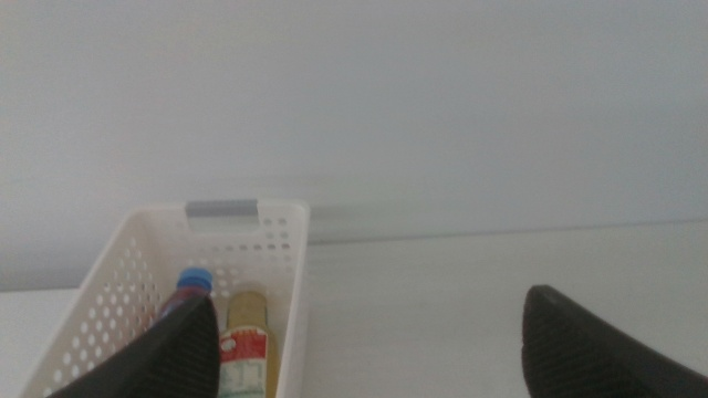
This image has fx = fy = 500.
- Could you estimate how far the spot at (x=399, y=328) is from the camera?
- 21.7 inches.
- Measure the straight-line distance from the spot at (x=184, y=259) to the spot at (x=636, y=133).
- 21.3 inches.
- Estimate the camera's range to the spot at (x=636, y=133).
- 23.2 inches.
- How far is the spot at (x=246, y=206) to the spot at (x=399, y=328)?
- 8.4 inches.
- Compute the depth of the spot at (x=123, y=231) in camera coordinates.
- 19.1 inches.
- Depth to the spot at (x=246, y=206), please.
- 20.4 inches.
